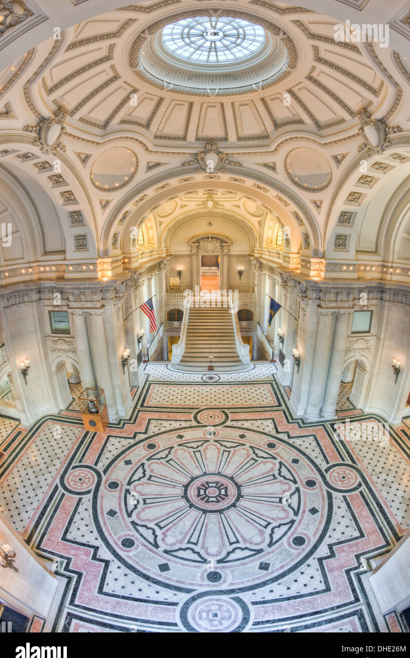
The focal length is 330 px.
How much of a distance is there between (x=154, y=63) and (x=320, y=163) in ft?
19.9

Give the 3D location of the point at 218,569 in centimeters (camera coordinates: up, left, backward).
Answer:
(-600, -35, -828)

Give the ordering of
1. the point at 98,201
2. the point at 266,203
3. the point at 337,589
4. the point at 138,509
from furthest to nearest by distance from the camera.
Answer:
the point at 266,203
the point at 98,201
the point at 138,509
the point at 337,589

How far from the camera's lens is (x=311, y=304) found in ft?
43.8

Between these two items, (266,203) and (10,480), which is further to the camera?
(266,203)

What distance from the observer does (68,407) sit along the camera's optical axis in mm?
15295

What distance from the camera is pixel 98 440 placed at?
13075mm

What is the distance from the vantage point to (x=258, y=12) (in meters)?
6.51

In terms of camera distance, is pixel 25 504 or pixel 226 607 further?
pixel 25 504

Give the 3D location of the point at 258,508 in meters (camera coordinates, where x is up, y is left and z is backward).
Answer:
(-5.38, -1.61, -9.95)

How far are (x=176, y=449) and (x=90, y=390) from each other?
14.9 feet

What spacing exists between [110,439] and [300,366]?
8566 millimetres

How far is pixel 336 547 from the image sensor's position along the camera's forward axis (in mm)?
8700

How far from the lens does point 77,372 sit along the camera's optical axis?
17.7 m

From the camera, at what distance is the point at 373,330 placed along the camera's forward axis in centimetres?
1387

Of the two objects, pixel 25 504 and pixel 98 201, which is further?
pixel 98 201

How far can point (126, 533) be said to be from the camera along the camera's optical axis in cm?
925

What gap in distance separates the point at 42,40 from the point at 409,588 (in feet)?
38.3

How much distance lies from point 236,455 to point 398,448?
6.08 metres

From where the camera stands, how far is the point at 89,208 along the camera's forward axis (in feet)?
39.4

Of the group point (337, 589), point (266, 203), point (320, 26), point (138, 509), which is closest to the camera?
point (320, 26)

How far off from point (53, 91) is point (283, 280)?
490 inches

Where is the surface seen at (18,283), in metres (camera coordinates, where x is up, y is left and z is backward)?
(1.74, 7.04, -12.47)
